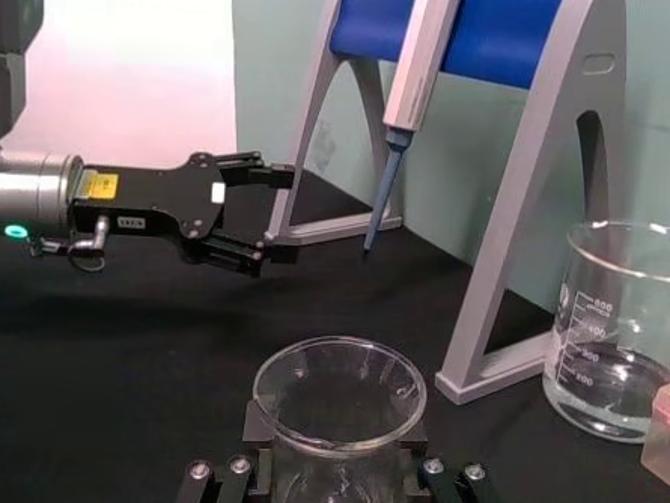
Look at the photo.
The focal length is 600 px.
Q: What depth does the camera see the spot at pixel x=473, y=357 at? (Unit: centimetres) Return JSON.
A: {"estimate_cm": 39.9}
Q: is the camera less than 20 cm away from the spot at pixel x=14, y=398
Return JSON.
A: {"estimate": false}
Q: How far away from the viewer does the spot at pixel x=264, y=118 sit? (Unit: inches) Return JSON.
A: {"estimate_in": 40.6}
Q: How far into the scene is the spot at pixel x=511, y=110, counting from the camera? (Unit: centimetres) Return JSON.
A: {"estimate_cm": 53.0}
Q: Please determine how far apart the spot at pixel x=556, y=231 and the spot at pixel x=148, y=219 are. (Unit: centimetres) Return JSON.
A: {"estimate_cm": 33.3}
